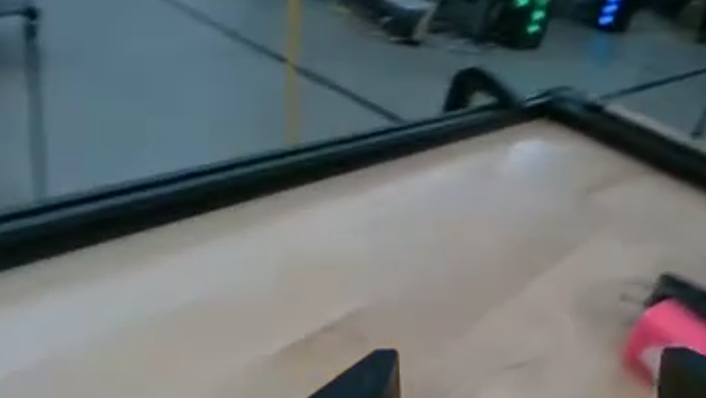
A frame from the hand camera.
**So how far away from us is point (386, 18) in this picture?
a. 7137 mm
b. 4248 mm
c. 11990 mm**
b

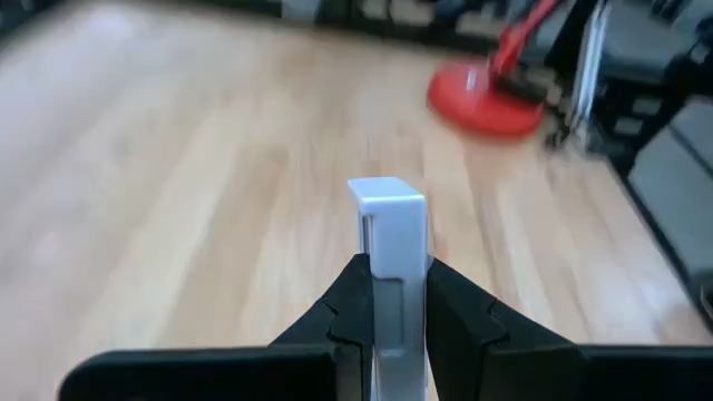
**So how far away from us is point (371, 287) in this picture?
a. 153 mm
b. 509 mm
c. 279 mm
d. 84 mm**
d

